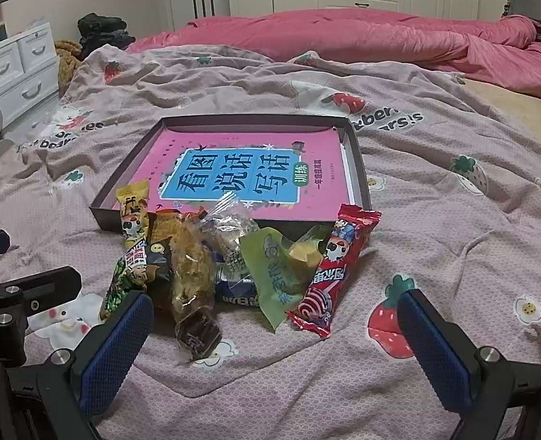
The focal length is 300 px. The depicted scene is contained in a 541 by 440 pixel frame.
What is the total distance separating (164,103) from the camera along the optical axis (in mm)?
539

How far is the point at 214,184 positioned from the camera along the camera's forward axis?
355 millimetres

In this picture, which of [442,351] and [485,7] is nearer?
[442,351]

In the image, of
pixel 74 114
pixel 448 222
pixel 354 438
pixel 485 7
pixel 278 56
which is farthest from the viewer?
pixel 485 7

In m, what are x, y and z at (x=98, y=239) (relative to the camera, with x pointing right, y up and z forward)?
(-0.194, -0.024, 0.294)

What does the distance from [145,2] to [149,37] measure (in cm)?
228.9

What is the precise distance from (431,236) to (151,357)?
0.27 m

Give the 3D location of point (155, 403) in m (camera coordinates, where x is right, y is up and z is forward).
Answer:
(-0.086, -0.138, 0.178)

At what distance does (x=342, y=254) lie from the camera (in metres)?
0.23

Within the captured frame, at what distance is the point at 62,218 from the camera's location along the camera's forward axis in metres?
0.31

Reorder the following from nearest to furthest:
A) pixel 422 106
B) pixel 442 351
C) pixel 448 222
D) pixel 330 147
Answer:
1. pixel 442 351
2. pixel 448 222
3. pixel 330 147
4. pixel 422 106

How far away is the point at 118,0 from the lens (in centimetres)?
187.9

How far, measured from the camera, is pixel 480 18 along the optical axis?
1756 mm

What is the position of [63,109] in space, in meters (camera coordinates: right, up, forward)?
(-0.513, 0.265, 0.558)

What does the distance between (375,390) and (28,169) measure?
0.59 meters

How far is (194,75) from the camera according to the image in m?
0.60

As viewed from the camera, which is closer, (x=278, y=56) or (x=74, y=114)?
(x=74, y=114)

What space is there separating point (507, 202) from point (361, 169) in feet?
0.70

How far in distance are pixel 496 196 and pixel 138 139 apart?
21.54 inches

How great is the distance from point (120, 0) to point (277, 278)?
2.99m

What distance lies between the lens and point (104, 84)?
2.141 ft

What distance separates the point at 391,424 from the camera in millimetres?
158

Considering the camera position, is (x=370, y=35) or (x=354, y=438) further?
(x=370, y=35)
